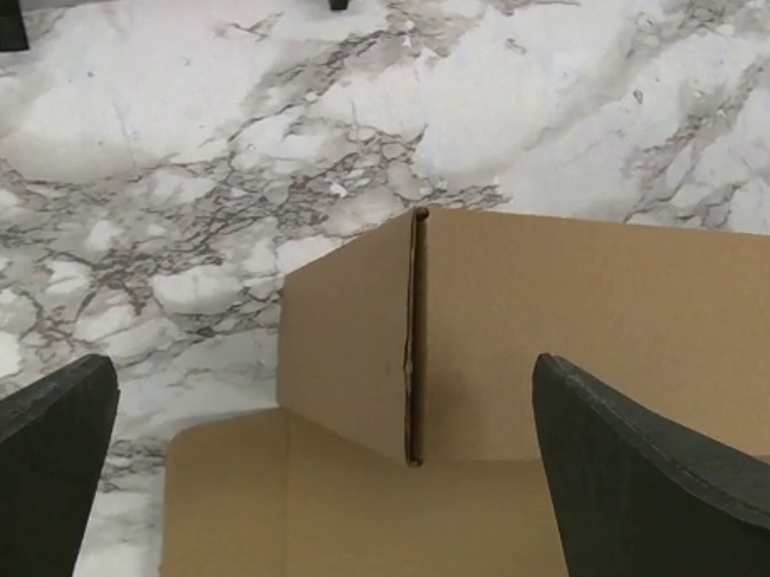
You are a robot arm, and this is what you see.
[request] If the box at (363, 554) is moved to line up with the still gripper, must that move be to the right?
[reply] No
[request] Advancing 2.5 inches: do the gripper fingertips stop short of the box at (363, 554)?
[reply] No
